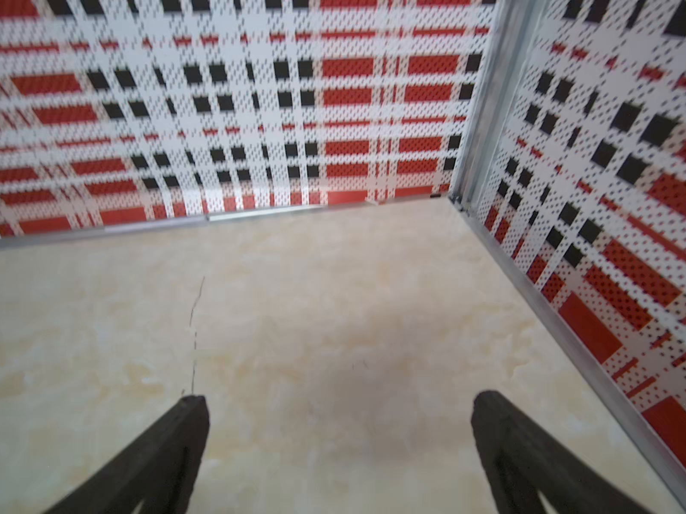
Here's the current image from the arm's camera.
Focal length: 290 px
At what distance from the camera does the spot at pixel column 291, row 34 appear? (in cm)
35.3
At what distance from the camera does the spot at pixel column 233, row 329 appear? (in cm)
30.3
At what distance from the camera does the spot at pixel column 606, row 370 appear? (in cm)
31.0
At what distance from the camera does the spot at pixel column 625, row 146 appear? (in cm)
27.6
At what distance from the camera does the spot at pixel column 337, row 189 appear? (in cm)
49.4
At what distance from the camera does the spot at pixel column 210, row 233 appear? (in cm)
41.5
